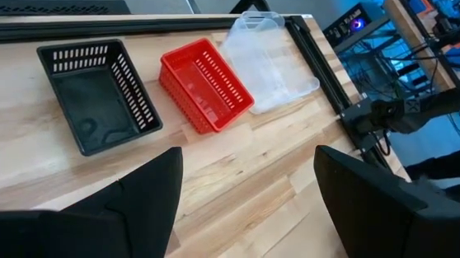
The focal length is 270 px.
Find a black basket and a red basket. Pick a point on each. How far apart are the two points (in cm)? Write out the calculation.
Black basket: pixel (109, 110), depth ≈ 40.7 cm
Red basket: pixel (199, 80), depth ≈ 52.3 cm
Gap in the image plane ≈ 14.0 cm
Depth gap = 52.3 − 40.7 = 11.6 cm
Total distance = √(gap in the image plane² + depth gap²) = √(14.0² + 11.6²) = 18.2 cm
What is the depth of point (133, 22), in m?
0.489
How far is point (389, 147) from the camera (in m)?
0.778
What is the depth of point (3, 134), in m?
0.325
